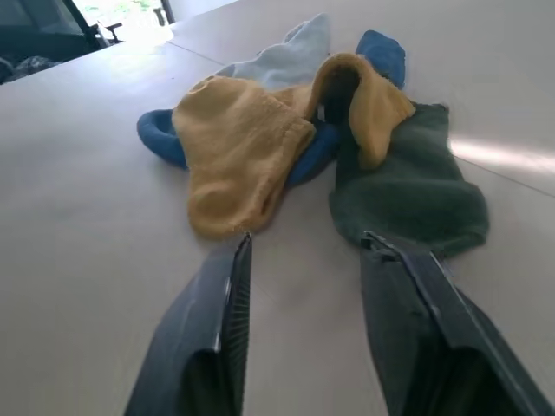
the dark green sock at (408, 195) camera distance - 17.8 cm
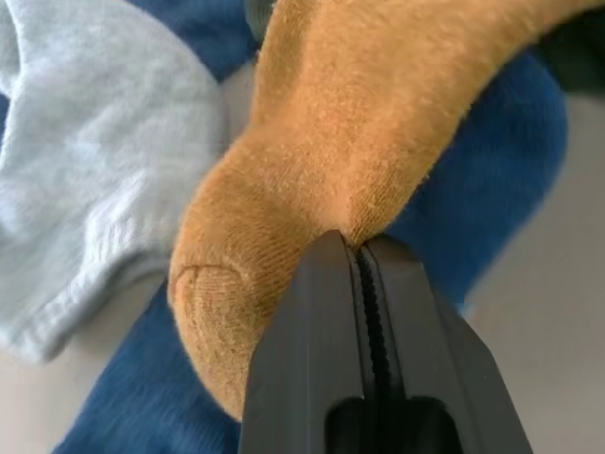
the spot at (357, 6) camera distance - 11.6 cm
